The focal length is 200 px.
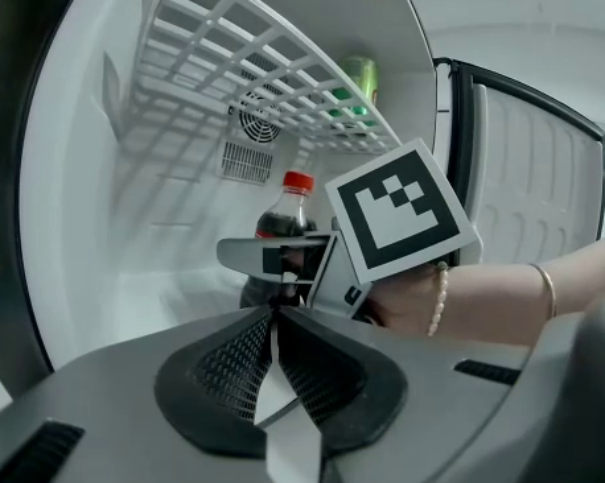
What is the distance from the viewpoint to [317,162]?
1.248 ft

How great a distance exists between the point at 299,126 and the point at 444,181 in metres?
0.222

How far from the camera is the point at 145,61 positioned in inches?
3.80

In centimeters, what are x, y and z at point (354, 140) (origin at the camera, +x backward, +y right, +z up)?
(-27.1, 8.1, 14.8)

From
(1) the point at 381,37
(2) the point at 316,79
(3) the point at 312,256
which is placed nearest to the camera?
(3) the point at 312,256

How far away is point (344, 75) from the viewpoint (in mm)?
123

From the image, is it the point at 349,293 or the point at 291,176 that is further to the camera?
the point at 291,176

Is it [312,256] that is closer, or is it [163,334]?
[163,334]

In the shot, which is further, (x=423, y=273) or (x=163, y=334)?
(x=423, y=273)

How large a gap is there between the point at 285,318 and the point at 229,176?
224mm

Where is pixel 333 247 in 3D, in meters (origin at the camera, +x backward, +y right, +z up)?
(-0.117, 0.018, -0.004)

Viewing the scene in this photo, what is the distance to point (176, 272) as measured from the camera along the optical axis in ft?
0.793

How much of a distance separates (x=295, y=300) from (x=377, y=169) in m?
0.119

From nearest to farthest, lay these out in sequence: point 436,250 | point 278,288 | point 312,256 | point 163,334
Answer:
1. point 163,334
2. point 436,250
3. point 312,256
4. point 278,288

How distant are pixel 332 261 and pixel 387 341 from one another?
5.3 centimetres

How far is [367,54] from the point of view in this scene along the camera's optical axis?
229 millimetres

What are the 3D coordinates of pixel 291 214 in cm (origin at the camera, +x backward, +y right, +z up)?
(-18.3, -1.0, 2.5)

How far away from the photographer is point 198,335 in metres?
0.074

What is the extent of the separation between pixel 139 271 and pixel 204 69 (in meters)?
0.241

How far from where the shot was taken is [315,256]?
5.22 inches

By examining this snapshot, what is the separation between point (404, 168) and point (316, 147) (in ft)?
1.007

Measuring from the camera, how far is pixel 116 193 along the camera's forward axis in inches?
6.19

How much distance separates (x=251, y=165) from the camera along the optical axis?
278 millimetres
